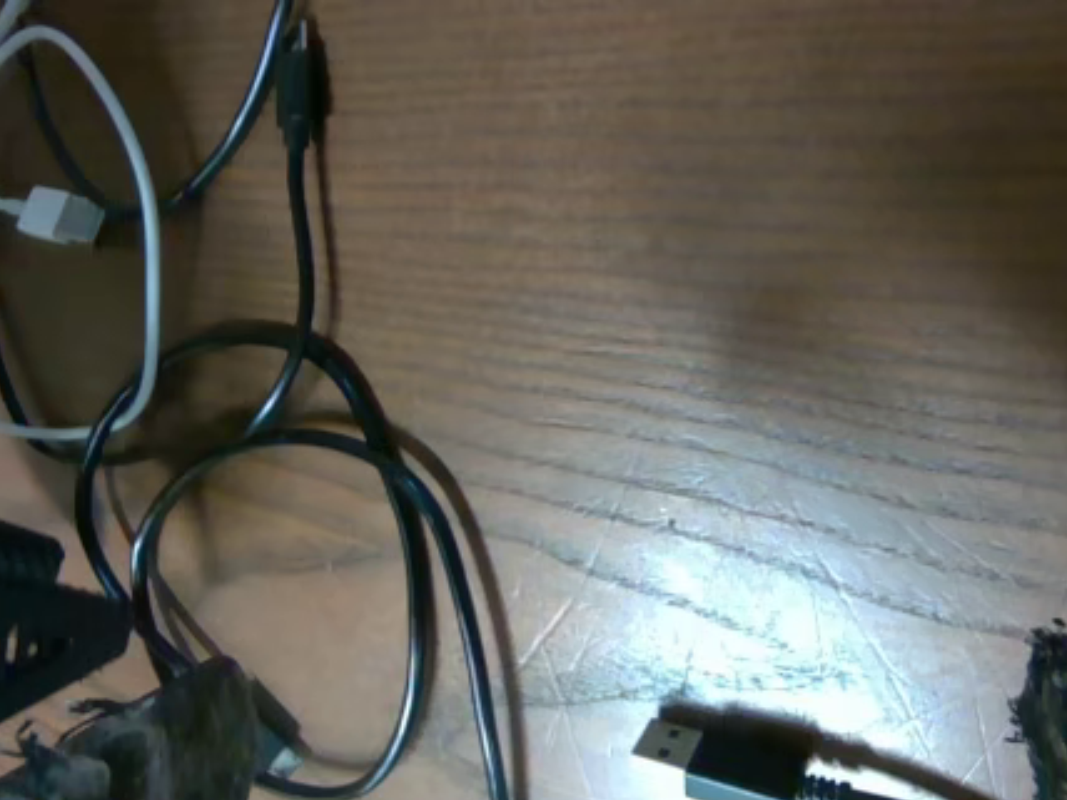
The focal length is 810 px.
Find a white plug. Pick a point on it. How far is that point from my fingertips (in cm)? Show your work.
Where the fingertips would meet: at (614, 742), depth: about 9.5 cm
White plug: at (61, 215), depth: about 21.6 cm
Forward = object depth - fingertip depth = 21.6 - 9.5 = 12.1 cm
Right of the fingertips: about -14.9 cm
Down from the fingertips: about -9.7 cm
Straight-line distance = sqrt(forward^2 + right^2 + down^2) = sqrt(12.1^2 + (-14.9)^2 + (-9.7)^2) = 21.5 cm
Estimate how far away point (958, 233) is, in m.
0.136
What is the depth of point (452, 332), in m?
0.180
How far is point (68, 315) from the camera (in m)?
0.232
